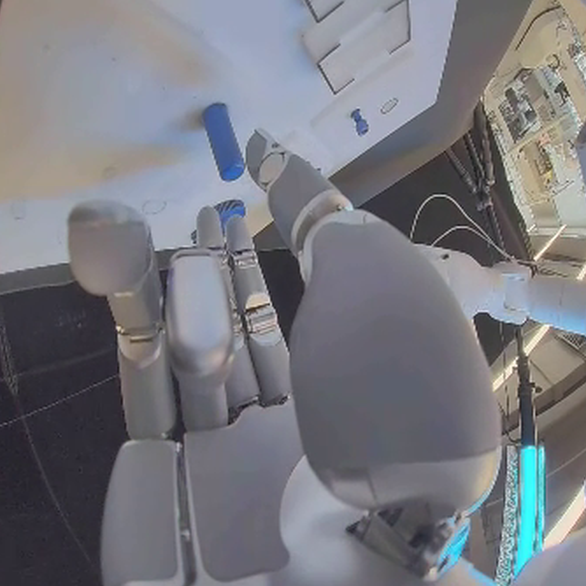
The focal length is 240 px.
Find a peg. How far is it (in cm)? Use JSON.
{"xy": [223, 141], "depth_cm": 12.4}
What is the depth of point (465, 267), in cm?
37.1
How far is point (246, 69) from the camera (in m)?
0.126
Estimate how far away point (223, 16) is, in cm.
8.9
